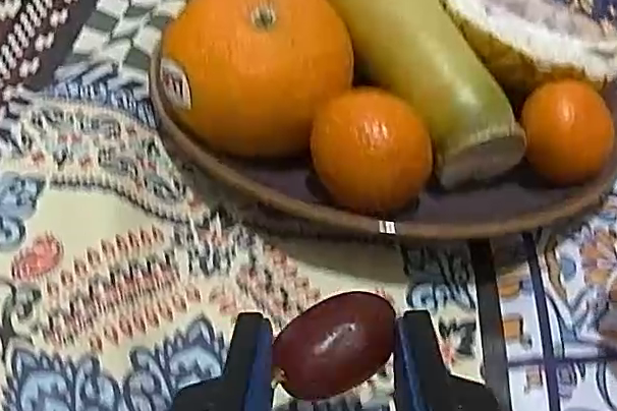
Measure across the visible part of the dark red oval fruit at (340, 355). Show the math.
True span ≈ 1.9 cm
Edge pixels: (316, 302), (356, 387)
Apparent span = √((356 - 316)² + (387 - 302)²) = 94 px
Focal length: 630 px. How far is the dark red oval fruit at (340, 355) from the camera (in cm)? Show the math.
Distance from the camera = focal length × true span / apparent span = 630 × 1.9 / 94 = 12.7 cm
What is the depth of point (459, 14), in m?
0.21
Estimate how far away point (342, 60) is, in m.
0.20
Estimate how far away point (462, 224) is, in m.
0.18
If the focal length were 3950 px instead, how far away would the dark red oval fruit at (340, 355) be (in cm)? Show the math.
Distance from the camera = focal length × true span / apparent span = 3950 × 1.9 / 94 = 79.8 cm
